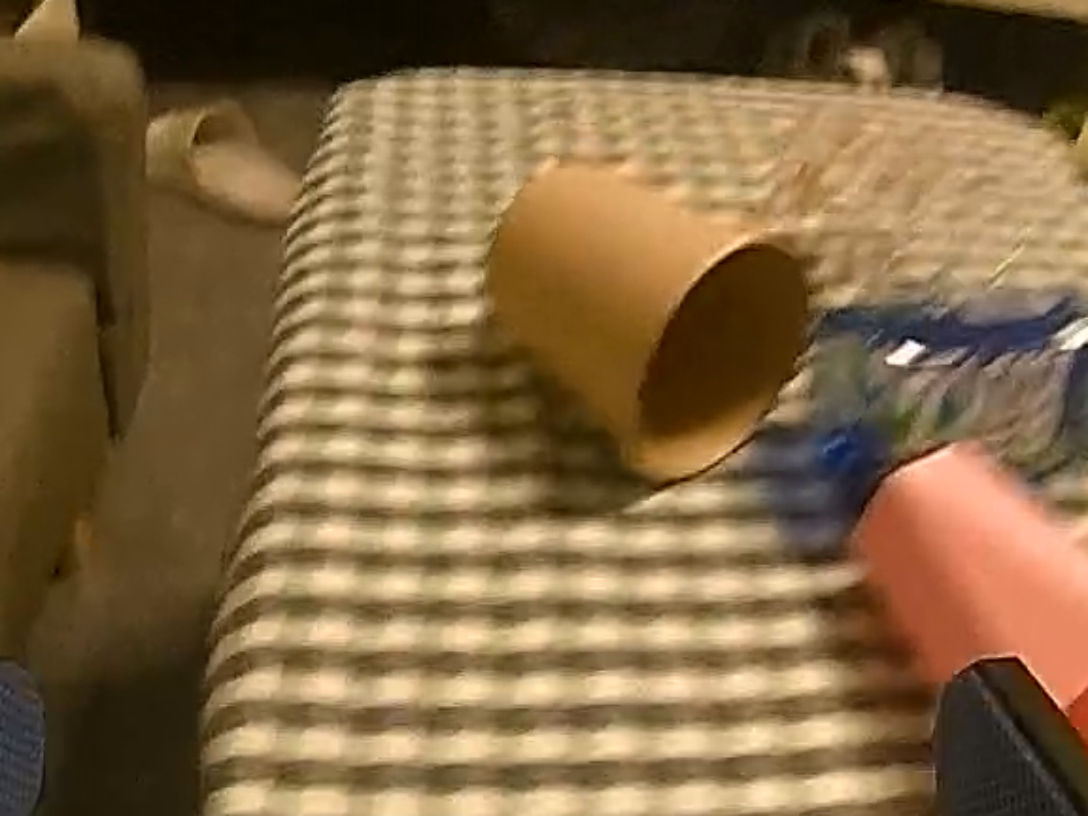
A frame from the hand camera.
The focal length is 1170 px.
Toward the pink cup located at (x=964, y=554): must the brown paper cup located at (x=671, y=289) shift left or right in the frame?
Right.
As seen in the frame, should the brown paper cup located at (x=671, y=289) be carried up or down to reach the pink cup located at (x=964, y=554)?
Down.
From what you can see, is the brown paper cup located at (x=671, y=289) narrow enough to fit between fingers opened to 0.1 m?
Yes.
